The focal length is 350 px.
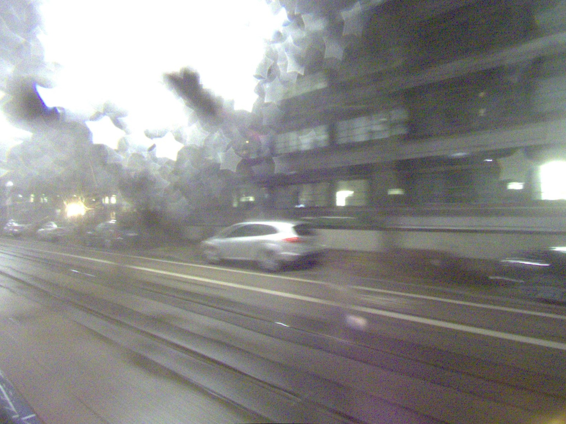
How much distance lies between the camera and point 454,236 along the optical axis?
1174 centimetres

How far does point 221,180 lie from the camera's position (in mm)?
33470

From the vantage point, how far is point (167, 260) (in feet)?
43.8

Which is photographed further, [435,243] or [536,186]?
[536,186]

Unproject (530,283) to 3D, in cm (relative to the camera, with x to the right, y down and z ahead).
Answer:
(454, 127, 653)

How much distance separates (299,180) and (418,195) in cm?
820

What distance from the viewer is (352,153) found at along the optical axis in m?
24.2

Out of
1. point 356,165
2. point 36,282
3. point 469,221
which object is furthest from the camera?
point 356,165

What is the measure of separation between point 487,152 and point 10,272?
792 inches

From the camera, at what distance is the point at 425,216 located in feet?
69.0

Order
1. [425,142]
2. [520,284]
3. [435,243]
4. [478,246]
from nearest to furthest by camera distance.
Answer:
1. [520,284]
2. [478,246]
3. [435,243]
4. [425,142]

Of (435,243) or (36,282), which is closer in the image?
(36,282)

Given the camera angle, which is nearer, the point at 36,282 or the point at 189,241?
the point at 36,282

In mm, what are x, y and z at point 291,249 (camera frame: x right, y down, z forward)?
(239, 1031, 9950)

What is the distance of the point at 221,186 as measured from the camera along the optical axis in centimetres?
3368

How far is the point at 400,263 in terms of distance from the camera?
28.4 ft

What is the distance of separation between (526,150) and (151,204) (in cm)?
3760

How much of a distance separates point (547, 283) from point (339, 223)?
9.00 m

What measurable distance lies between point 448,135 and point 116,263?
18.2 metres

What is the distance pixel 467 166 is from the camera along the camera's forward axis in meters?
18.4

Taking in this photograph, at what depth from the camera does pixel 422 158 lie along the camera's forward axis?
2085 cm

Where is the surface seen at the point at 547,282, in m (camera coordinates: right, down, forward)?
(4.69, 1.22, 6.31)

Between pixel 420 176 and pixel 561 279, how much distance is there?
15872mm
